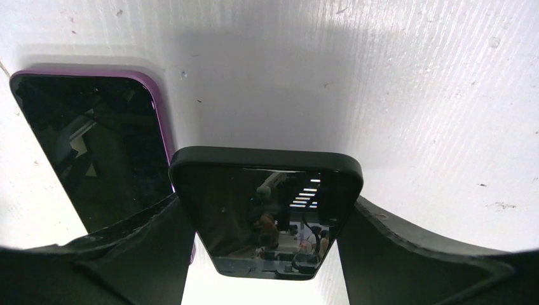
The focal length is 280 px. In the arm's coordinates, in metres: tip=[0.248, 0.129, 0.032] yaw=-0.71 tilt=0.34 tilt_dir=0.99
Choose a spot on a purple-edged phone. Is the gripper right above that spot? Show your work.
Purple-edged phone: pixel (92, 109)
Going straight down, the gripper lands at: (267, 187)
Gap right in the image: about -0.086 m
Gap up in the image: about 0.042 m
Image right, in the arm's axes = (cos(yaw), sin(yaw)) = (cos(-0.71), sin(-0.71)) = (0.758, -0.652)
Image up, in the arm's axes = (-sin(yaw), cos(yaw)) = (0.652, 0.758)
Move = gap right * image right + gap up * image up = -0.086 * (0.758, -0.652) + 0.042 * (0.652, 0.758) = (-0.038, 0.088) m
New position = tip + move = (0.248, 0.129) + (-0.038, 0.088) = (0.210, 0.217) m
Distance to move = sqrt((-0.038)^2 + 0.088^2) = 0.096 m
Lined up (within 0.02 m)? 0.096 >= 0.02, so no
